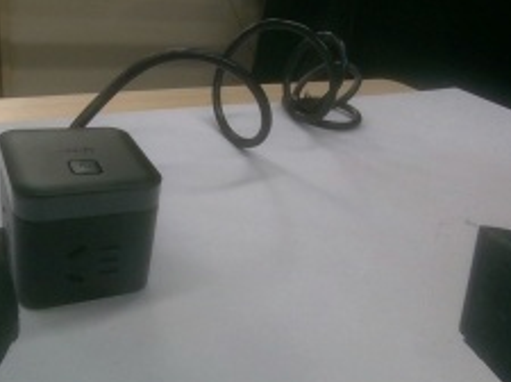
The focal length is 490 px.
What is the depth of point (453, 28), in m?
1.11
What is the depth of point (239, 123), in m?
0.42
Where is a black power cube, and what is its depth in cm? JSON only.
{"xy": [78, 176], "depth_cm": 19.4}
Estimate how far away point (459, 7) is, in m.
1.09
